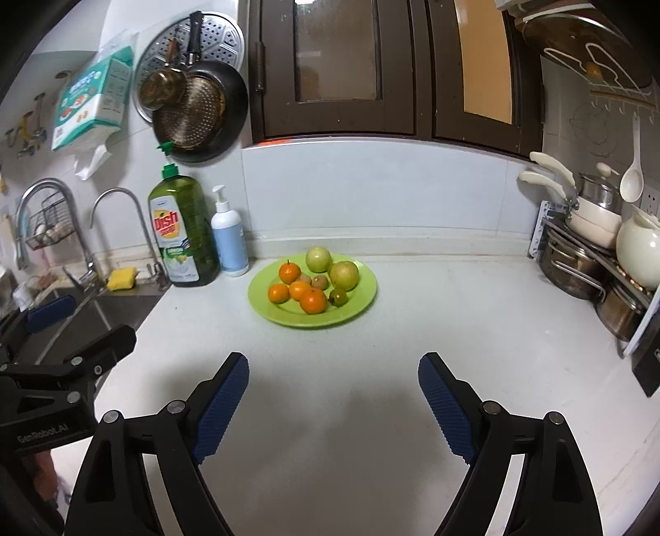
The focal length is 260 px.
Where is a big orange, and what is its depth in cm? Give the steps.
Location: (312, 302)
Edge pixels: (302, 309), (325, 295)
Apparent span = √((325 - 302)² + (309 - 295)²) = 27 px
Actual span ≈ 4.0 cm
Depth = focal length × actual span / apparent span = 260 × 4.0 / 27 = 38.5 cm
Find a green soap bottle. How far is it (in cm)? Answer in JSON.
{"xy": [177, 203], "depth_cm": 37.9}
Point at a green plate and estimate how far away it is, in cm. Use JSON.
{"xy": [287, 313], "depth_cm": 38.6}
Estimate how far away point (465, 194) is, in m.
0.497
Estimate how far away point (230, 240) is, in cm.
45.8
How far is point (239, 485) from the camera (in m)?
0.178
